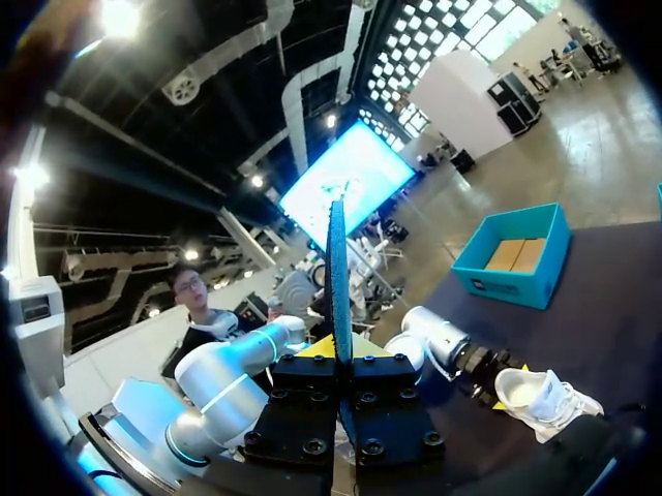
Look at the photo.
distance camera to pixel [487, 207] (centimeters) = 282
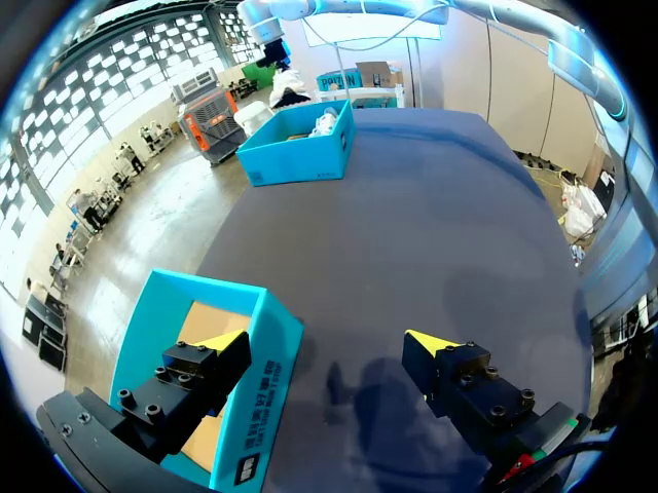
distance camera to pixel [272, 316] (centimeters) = 26
